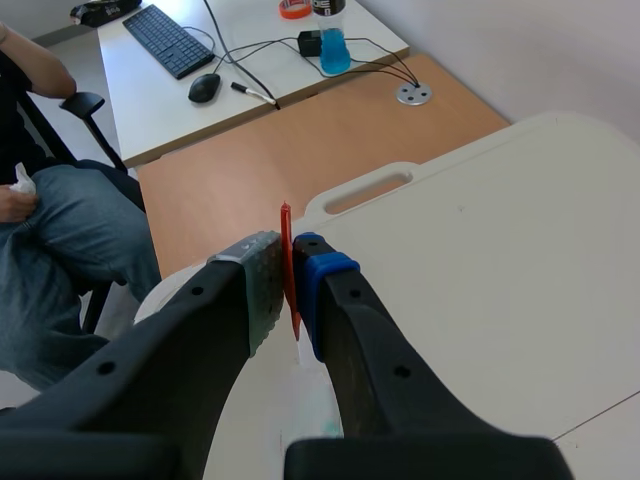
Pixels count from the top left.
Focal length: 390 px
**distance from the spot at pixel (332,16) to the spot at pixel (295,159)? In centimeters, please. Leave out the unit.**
31.7

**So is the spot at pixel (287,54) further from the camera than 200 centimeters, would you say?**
No

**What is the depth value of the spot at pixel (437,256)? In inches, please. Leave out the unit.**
14.5

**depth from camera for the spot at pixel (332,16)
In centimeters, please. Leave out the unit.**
81.1

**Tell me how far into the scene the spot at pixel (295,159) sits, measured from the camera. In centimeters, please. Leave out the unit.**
77.9

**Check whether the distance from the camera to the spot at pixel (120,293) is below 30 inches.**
No

